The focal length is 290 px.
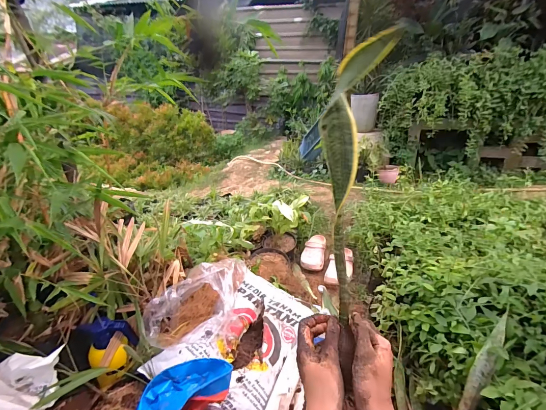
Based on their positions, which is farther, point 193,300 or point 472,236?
point 472,236

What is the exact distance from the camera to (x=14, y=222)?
1.991 feet

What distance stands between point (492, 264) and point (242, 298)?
2.636 feet

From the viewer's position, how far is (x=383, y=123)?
2.229 metres

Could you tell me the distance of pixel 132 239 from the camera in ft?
3.143

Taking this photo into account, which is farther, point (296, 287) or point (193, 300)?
point (296, 287)

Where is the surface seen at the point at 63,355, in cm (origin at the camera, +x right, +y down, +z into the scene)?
(-57.1, 41.0, 79.3)

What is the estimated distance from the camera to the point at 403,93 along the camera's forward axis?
209.2 cm

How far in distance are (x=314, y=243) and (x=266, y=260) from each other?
27.2 cm

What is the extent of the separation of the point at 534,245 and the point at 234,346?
1.144 meters

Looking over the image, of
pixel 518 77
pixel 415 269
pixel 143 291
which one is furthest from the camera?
pixel 518 77

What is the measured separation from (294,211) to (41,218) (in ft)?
3.146

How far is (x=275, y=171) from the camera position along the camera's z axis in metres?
2.683

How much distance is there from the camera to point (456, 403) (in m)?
0.702

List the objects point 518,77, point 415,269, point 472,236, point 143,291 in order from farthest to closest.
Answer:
1. point 518,77
2. point 472,236
3. point 415,269
4. point 143,291

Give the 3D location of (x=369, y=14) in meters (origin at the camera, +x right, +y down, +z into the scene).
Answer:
(0.724, -1.434, 2.187)

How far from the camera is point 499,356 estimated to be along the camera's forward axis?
67.1cm

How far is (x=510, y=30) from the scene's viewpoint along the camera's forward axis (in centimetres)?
205.1

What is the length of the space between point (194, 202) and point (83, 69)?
3.260 feet

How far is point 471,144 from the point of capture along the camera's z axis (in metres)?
2.051

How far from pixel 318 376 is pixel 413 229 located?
0.990m

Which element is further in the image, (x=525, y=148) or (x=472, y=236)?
(x=525, y=148)

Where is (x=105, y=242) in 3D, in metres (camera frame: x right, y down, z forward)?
(-0.508, 0.114, 0.881)
